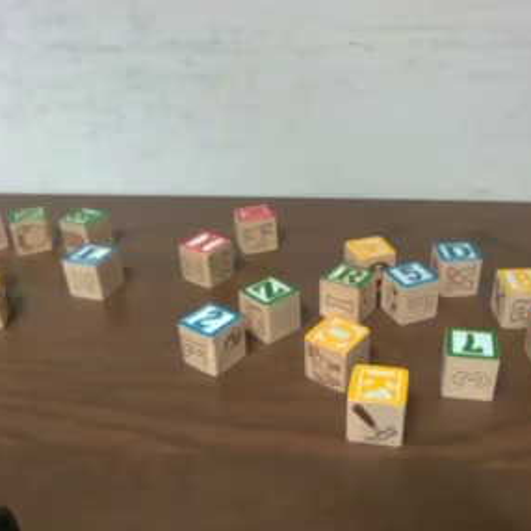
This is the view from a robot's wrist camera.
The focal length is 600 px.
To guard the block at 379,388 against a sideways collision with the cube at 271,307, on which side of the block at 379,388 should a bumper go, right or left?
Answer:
left
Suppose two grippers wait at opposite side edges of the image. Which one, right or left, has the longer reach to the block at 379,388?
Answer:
left
